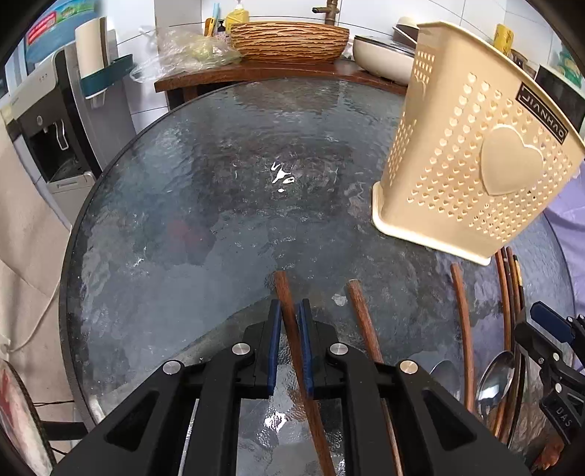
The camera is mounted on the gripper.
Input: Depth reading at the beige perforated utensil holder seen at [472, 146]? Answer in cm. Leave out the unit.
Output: 9.1
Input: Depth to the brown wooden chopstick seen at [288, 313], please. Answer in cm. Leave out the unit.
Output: 12.8
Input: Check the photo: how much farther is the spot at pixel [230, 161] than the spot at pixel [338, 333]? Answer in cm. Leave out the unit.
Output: 9.0
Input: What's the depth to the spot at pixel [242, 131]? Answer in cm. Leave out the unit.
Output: 25.4
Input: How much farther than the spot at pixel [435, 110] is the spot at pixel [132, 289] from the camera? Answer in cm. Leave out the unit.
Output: 4.2
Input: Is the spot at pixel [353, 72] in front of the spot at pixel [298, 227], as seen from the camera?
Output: No
